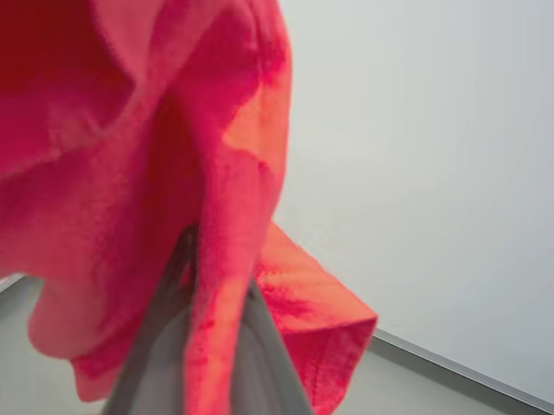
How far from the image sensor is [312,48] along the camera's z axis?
54.3 centimetres

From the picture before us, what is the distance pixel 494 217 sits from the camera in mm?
565

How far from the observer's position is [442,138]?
0.542 m

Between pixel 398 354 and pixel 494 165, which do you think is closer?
pixel 494 165

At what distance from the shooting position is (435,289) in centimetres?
64.1

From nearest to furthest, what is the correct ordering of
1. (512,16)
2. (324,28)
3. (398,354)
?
(512,16) → (324,28) → (398,354)

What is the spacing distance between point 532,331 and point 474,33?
0.405m

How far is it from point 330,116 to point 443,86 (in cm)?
13.8

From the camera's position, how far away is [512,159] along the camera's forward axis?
20.76 inches

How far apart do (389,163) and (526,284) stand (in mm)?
235

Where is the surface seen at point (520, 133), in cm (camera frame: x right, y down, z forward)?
(27.2, -8.5, 51.3)

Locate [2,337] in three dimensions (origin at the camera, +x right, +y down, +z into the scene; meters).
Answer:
(-0.483, 0.235, 0.629)

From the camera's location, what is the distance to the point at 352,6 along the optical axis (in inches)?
19.88

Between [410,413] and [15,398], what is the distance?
0.626 meters

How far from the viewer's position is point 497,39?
1.565ft

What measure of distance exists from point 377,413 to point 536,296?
0.289m

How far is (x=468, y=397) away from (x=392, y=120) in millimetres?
499

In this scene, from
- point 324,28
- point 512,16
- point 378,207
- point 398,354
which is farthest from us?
point 398,354

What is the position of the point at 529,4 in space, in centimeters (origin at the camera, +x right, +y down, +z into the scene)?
(25.4, -20.7, 45.3)

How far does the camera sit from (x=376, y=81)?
538 mm

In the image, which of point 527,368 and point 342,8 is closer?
point 342,8

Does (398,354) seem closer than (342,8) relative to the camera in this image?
No

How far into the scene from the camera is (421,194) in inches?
23.05
